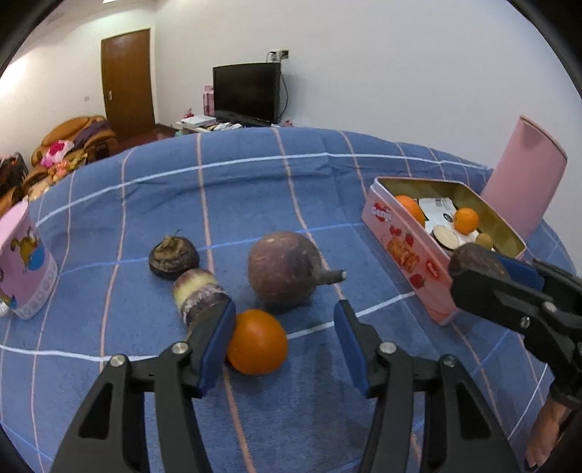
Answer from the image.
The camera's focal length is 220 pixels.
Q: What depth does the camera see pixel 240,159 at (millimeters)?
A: Roughly 218 mm from the viewpoint.
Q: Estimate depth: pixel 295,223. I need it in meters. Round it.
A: Maybe 0.21 m.
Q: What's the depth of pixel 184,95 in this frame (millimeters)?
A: Roughly 2193 mm.
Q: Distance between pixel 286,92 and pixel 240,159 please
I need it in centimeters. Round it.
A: approx 144 cm
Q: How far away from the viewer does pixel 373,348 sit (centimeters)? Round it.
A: Roughly 8 cm.
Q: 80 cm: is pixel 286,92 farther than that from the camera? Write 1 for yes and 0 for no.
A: 1
